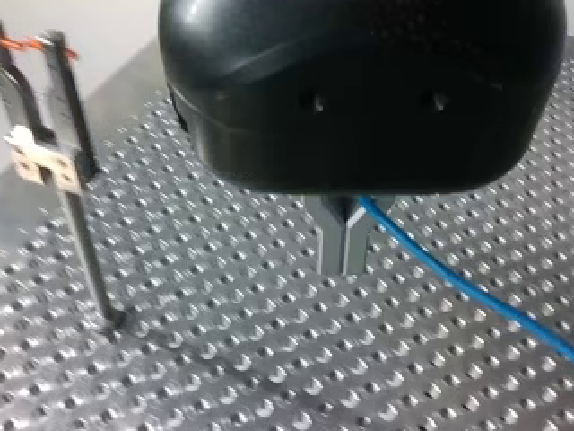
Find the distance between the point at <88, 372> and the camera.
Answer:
approx. 28.5 cm
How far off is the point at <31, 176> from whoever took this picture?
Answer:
approx. 23.1 cm
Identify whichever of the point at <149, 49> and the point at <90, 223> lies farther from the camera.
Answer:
the point at <149, 49>
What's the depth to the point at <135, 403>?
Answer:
approx. 27.5 cm
